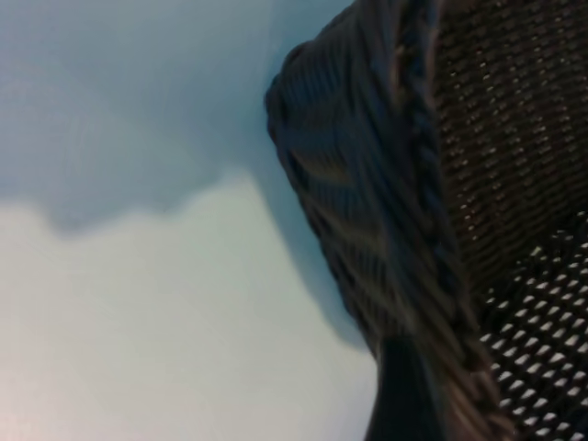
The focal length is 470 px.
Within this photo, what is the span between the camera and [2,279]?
0.545 ft

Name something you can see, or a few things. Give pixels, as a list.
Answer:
- basket (367, 203)

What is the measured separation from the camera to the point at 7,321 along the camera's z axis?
0.551 ft

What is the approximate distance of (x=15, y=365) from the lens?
17.0cm

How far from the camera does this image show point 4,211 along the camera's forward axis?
0.165 meters

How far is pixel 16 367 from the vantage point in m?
0.171

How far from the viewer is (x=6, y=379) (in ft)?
0.556

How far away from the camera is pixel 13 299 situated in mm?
168
